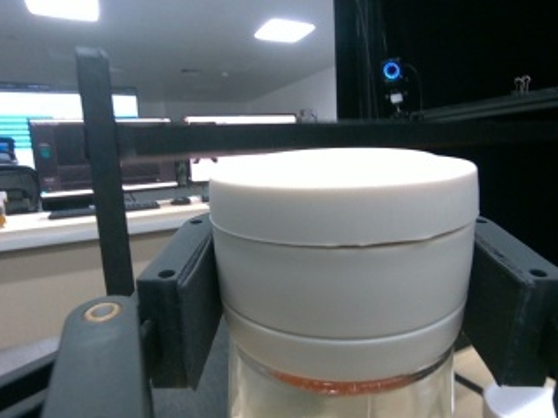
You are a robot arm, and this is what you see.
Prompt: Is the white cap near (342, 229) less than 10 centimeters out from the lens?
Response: Yes

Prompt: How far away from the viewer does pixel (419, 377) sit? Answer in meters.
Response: 0.071 meters

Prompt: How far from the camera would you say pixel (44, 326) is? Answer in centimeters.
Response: 124.0 centimeters

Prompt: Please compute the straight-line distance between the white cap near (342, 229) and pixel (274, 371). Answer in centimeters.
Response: 3.3 centimeters

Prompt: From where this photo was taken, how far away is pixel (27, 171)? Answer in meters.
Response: 2.086 meters

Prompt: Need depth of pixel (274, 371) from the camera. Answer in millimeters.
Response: 73 millimeters

